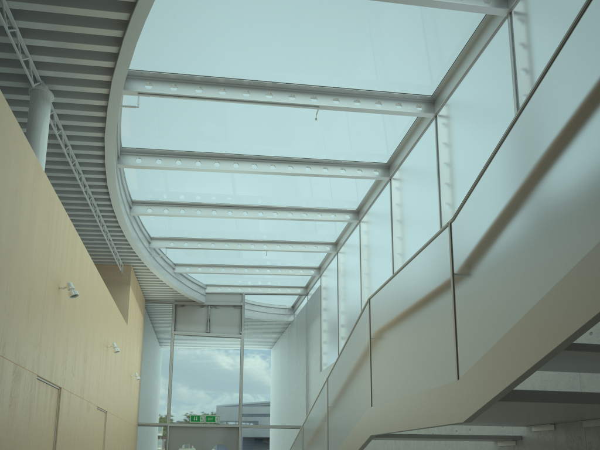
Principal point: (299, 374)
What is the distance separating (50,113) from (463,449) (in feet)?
19.8

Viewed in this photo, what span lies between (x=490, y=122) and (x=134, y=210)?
21.3 feet

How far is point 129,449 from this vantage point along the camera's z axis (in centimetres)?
1217

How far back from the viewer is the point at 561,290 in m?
2.07

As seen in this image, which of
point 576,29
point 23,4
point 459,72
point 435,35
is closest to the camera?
point 576,29

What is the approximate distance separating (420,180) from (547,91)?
541 centimetres

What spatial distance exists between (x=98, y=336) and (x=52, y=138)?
291cm

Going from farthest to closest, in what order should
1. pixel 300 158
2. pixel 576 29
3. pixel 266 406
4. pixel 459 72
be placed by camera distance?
pixel 266 406 > pixel 300 158 > pixel 459 72 > pixel 576 29

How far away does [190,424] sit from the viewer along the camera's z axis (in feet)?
45.5

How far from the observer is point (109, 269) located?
36.8ft

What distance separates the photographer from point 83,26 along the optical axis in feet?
15.8

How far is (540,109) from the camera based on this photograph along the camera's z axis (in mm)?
2281

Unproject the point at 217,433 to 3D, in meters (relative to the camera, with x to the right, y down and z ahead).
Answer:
(-2.32, 1.67, 14.05)

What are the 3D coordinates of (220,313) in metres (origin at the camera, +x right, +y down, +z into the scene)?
(-2.35, -1.77, 14.64)

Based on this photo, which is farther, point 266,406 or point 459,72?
point 266,406

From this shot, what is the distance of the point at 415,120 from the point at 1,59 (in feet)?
17.5

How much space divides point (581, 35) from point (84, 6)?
4.53 m

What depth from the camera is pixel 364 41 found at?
584 centimetres

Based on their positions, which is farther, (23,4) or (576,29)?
(23,4)

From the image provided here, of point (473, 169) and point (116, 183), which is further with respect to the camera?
point (116, 183)

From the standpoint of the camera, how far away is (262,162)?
8.17 meters

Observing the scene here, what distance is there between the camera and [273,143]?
7749mm

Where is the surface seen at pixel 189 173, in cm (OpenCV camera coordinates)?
(-188, -342, 847)
